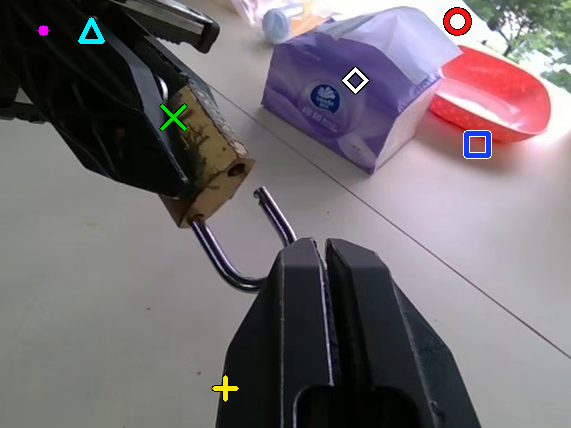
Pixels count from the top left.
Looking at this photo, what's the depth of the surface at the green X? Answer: It's about 12.3 cm away.
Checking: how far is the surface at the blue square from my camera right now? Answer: The camera is 47.5 cm from the surface at the blue square.
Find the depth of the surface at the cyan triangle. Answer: 11.7 cm or so.
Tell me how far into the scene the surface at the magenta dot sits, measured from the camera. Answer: Roughly 11.8 cm.
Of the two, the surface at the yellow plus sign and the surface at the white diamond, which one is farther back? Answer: Probably the surface at the white diamond.
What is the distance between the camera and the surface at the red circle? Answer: About 62.5 cm.
